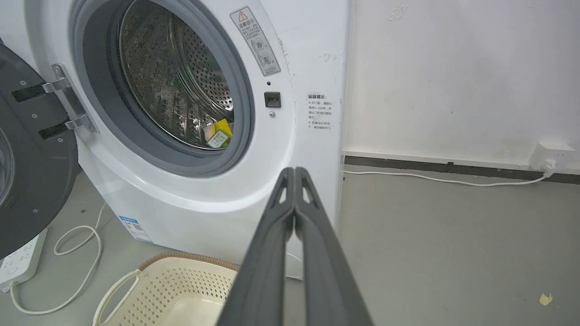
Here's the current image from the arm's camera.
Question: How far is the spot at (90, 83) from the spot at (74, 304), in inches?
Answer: 23.7 inches.

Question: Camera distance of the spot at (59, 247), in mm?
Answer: 721 millimetres.

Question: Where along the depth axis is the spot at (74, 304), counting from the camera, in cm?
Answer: 56.3 centimetres.

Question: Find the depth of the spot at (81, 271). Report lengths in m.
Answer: 0.642 metres.

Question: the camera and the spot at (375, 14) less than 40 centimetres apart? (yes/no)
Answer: No.

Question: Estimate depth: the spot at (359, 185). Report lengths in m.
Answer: 0.840 metres.

